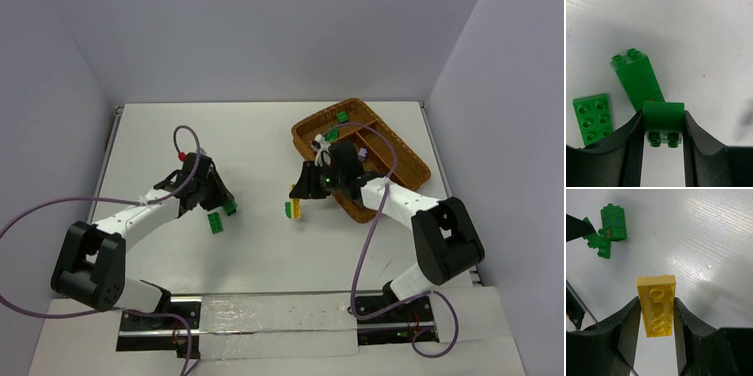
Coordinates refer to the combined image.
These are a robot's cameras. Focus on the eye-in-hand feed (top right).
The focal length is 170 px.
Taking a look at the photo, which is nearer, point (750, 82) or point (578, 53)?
point (578, 53)

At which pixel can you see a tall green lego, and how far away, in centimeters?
(636, 79), 15.7 centimeters

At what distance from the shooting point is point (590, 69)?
0.168 metres

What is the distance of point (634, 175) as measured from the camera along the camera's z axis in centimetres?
10.1

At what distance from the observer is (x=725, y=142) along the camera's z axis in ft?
0.967

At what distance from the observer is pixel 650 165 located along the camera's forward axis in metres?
0.245

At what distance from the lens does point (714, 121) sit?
26.5 centimetres

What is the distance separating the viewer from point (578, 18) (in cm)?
15.0

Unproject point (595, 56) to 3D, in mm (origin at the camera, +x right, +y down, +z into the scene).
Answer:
(-60, -35, 166)

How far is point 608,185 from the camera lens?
6.7cm

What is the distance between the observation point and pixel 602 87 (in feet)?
0.589

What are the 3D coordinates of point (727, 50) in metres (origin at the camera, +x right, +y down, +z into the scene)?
(0.091, -0.058, 0.225)

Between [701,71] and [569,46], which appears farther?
[701,71]

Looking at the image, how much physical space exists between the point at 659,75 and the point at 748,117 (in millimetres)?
197

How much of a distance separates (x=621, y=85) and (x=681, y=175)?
0.611 feet

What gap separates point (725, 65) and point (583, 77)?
17.7cm

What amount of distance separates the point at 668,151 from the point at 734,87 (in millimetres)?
138

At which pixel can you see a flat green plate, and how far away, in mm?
[592,118], 177 mm

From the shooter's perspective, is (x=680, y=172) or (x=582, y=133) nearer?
(x=582, y=133)

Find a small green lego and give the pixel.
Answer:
(663,120)
